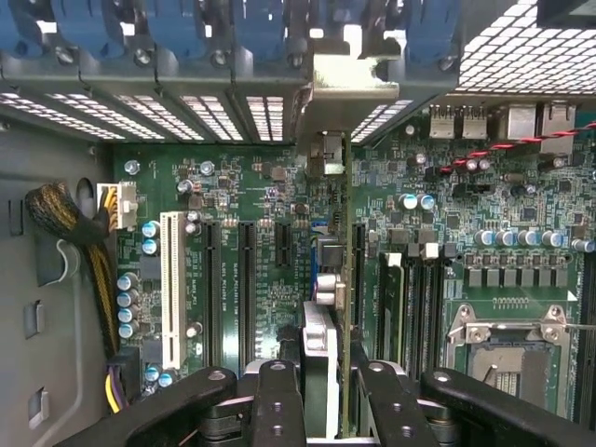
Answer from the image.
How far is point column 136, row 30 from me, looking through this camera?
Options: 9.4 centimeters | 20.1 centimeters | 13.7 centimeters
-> 9.4 centimeters
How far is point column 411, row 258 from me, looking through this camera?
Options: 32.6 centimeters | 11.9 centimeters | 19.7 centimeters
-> 19.7 centimeters
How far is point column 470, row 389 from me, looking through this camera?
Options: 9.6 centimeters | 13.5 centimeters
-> 9.6 centimeters
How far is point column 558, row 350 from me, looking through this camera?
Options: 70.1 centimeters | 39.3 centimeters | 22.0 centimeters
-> 22.0 centimeters
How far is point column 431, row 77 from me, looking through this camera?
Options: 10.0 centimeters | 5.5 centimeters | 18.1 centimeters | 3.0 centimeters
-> 10.0 centimeters
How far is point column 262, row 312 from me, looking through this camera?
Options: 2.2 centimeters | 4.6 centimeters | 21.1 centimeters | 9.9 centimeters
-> 21.1 centimeters
